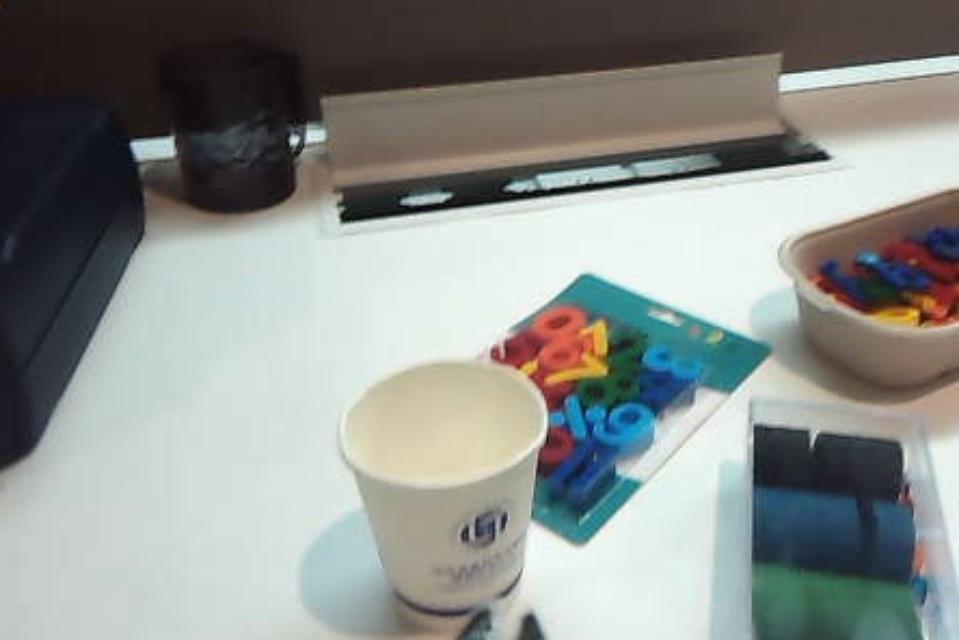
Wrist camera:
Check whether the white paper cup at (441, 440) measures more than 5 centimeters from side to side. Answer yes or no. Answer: Yes.
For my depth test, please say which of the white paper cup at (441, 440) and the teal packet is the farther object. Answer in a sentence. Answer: The teal packet lies farther out.
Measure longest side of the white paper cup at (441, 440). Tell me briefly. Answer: Somewhere around 9.3 centimeters.
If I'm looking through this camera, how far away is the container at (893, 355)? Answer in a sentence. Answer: It's roughly 48.8 centimeters from the lens.
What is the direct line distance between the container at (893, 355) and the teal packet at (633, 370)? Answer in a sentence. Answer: My estimate is 12.9 centimeters.
